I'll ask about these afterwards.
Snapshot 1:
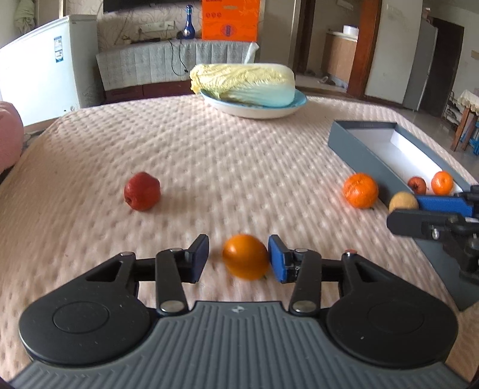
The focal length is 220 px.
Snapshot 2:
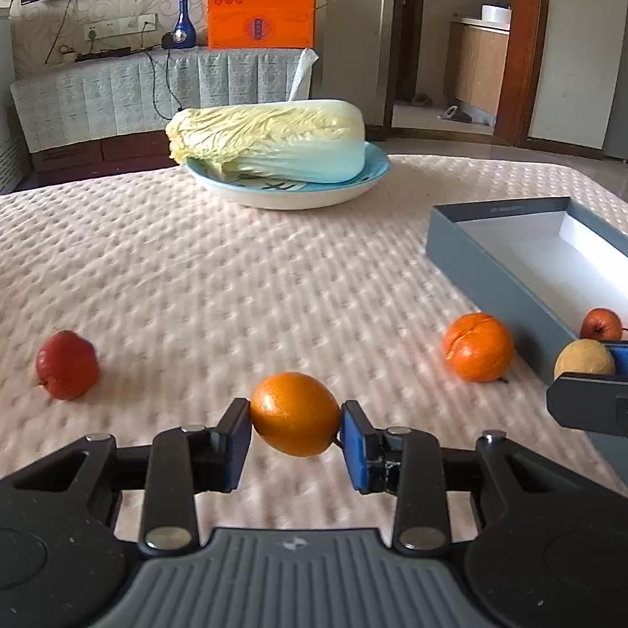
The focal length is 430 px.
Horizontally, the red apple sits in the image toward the right.
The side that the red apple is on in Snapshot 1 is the left.
